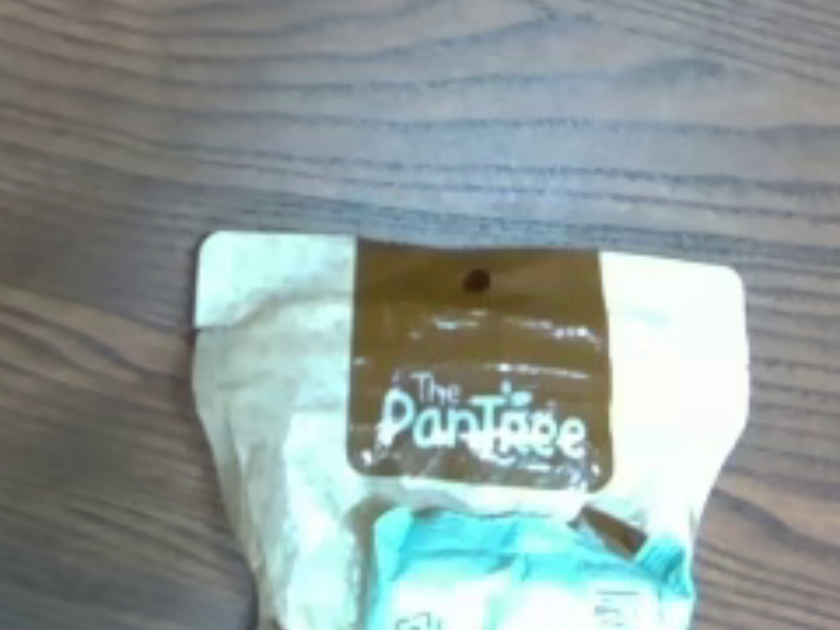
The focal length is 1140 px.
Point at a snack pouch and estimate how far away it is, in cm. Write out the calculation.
Position in the image: (470, 404)
Endpoints: (229, 505), (701, 505)
Apparent size = 701 - 229 = 472 px
Actual size ≈ 12.7 cm
Depth = focal length × actual size / apparent size = 1140 × 12.7 / 472 = 30.7 cm
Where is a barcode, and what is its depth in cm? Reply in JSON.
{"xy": [617, 600], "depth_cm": 27.2}
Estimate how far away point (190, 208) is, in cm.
33.4
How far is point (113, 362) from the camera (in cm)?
32.8
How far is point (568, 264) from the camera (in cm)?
32.0
